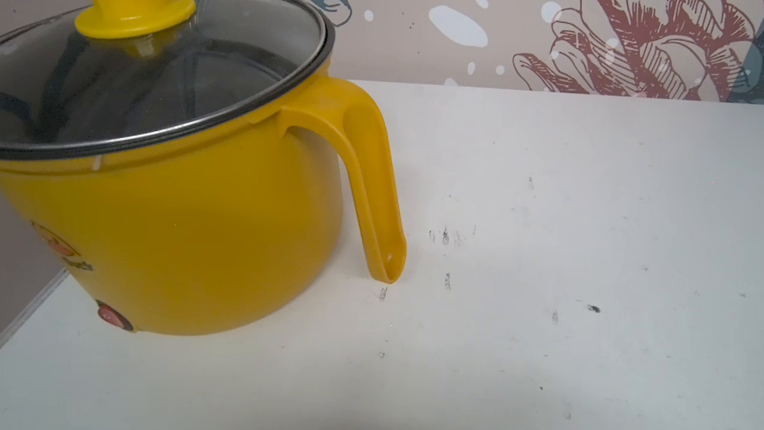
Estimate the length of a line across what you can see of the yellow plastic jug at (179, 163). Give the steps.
Physical span: about 16.3 cm
Edge pixels: (69, 271), (327, 20)
Apparent span = sqrt((327 - 69)^2 + (271 - 20)^2) = 360 px
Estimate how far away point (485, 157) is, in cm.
33.7
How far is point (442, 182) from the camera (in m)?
0.315
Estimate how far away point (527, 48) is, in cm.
42.0
